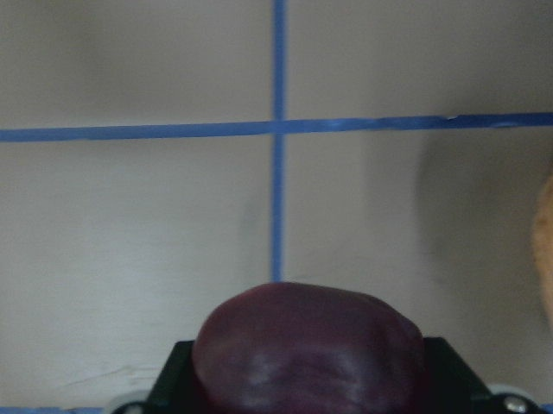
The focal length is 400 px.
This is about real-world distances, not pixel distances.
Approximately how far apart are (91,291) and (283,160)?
0.628 ft

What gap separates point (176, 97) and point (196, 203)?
8.2cm

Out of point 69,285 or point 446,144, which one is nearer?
point 446,144

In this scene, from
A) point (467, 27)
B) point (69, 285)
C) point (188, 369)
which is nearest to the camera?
point (188, 369)

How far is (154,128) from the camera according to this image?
0.308 metres

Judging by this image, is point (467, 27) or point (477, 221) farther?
point (477, 221)

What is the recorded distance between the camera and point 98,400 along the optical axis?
0.347 metres

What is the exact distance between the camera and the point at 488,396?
110 mm

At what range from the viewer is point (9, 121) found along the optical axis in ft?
1.025

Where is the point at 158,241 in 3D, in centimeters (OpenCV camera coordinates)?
(-9.6, 2.8, 32.2)

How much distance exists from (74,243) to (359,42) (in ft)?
0.890

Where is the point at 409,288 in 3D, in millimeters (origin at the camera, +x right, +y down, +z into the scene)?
(105, 65, 320)

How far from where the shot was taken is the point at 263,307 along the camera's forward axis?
0.489 feet

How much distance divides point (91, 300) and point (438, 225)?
0.941 ft

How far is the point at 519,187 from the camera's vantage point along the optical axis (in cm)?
30.4

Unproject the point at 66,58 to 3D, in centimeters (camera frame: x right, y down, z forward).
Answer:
(-15.9, -11.2, 30.2)

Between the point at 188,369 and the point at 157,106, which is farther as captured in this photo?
the point at 157,106

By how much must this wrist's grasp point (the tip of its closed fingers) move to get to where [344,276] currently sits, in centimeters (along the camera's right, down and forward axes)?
(4.1, -0.2, 16.0)

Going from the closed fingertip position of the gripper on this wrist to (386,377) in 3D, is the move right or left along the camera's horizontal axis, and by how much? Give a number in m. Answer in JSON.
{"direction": "right", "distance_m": 0.025}

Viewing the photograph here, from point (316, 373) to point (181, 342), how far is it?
0.164 feet

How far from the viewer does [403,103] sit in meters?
0.297

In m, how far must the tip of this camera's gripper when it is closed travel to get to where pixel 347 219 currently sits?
0.166

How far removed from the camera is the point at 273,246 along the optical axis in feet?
1.046

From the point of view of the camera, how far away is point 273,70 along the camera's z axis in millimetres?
297

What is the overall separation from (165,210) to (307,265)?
12.0cm

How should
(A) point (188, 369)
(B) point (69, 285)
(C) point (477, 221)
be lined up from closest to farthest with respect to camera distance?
(A) point (188, 369) → (C) point (477, 221) → (B) point (69, 285)

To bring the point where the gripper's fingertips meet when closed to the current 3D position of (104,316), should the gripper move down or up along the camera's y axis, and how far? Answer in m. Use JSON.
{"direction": "down", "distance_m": 0.033}
